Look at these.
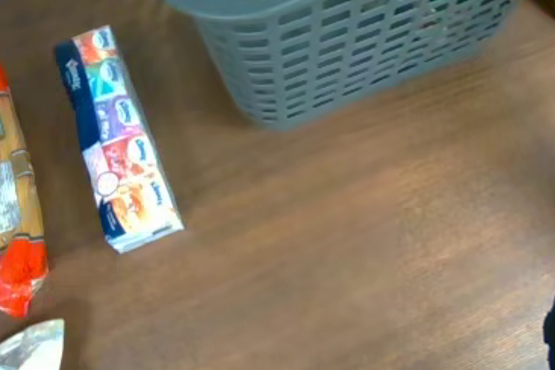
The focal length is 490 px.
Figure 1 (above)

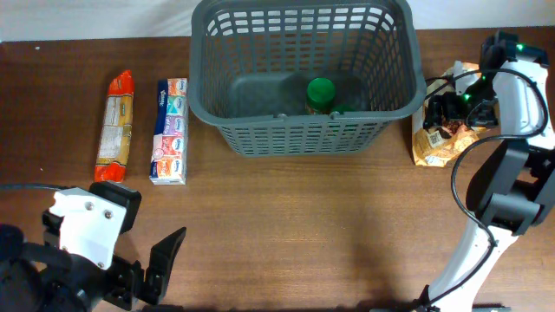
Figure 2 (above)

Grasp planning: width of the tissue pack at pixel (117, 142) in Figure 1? About 7.5 cm
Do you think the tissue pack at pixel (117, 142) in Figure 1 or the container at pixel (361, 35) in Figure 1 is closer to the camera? The container
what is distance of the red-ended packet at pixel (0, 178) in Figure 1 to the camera About 53.4 cm
